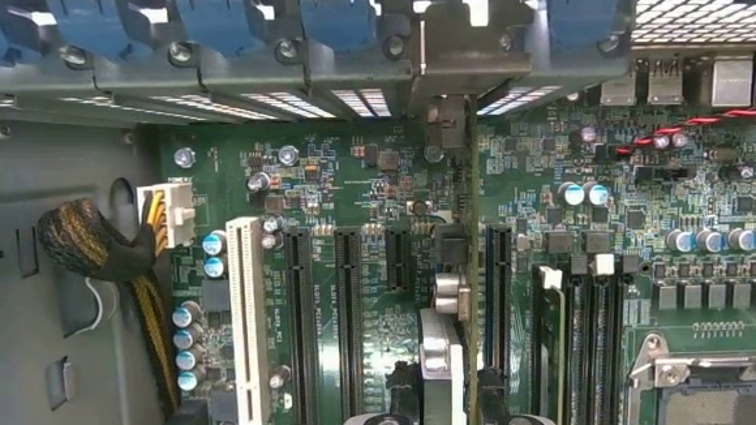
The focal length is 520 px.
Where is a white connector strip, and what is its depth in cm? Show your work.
Position in the image: (244, 228)
Edges: (234, 326), (265, 324)
Size in the image = √((265 - 234)² + (326 - 324)²) = 31 px
Actual size ≈ 1.2 cm
Depth = focal length · actual size / size in the image = 520 · 1.2 / 31 = 20.1 cm
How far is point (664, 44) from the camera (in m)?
0.167
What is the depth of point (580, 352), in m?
0.217
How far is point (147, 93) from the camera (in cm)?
10.6
